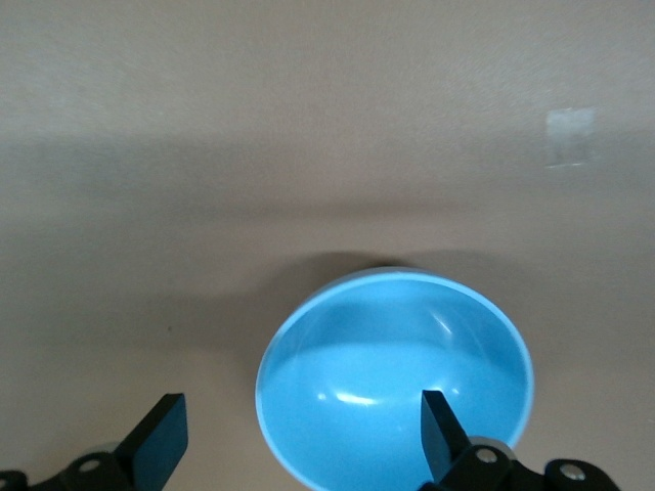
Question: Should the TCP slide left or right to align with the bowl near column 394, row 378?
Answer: Should be right.

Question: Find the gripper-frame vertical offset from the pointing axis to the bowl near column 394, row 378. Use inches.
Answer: Shift 0.9 in down.

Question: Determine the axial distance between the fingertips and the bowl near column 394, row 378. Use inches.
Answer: About 2.9 in along the axis.

